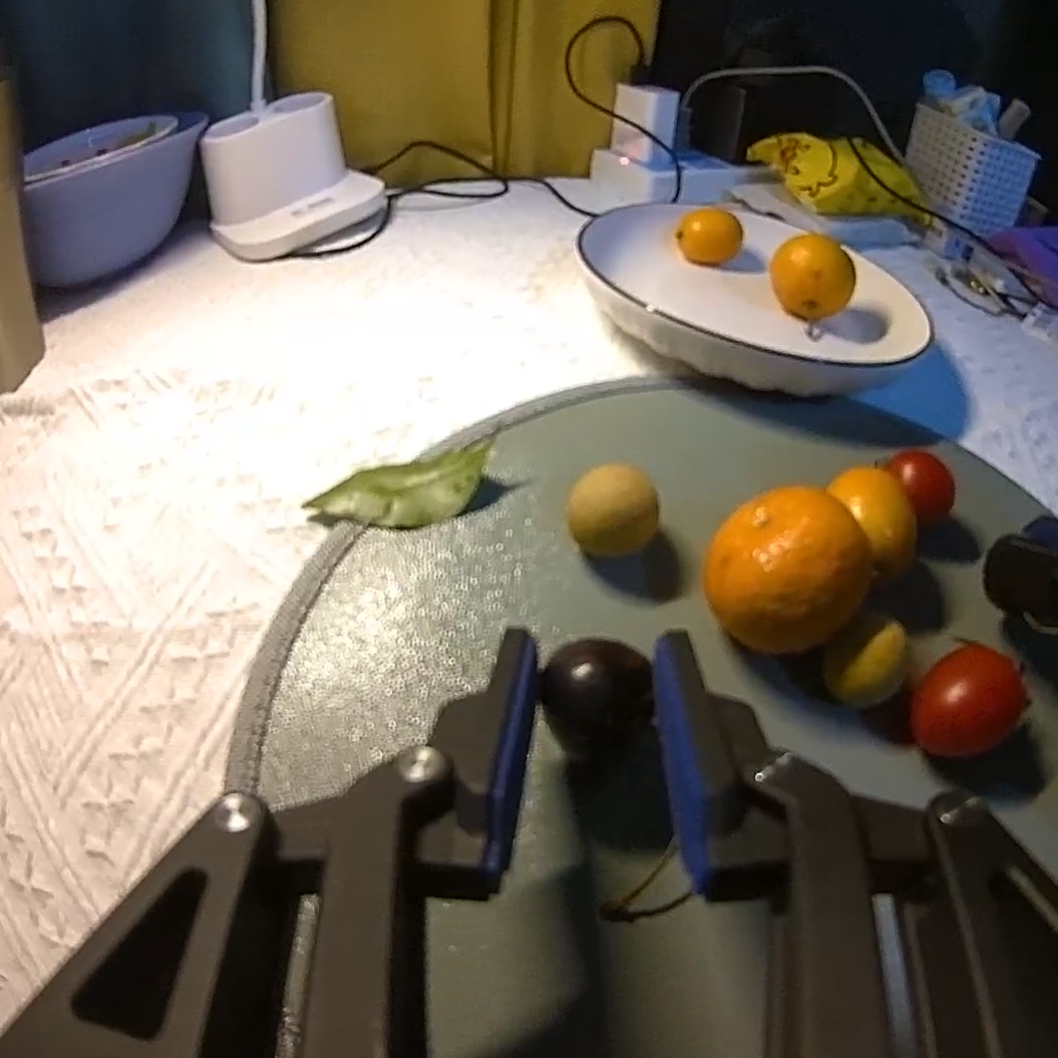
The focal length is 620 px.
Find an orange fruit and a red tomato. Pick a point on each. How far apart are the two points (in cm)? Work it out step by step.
Orange fruit: at (787, 568), depth ≈ 13.6 cm
Red tomato: at (972, 699), depth ≈ 12.4 cm
Gap across the image ≈ 5.8 cm
Depth gap = 13.6 - 12.4 = 1.2 cm
Total distance = √(gap across the image² + depth gap²) = √(5.8² + 1.2²) = 5.9 cm
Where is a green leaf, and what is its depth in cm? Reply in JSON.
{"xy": [408, 495], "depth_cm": 18.1}
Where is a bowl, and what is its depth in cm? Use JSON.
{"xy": [96, 215], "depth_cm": 22.1}
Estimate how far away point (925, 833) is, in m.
0.064
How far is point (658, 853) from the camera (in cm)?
12.0
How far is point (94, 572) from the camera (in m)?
0.145
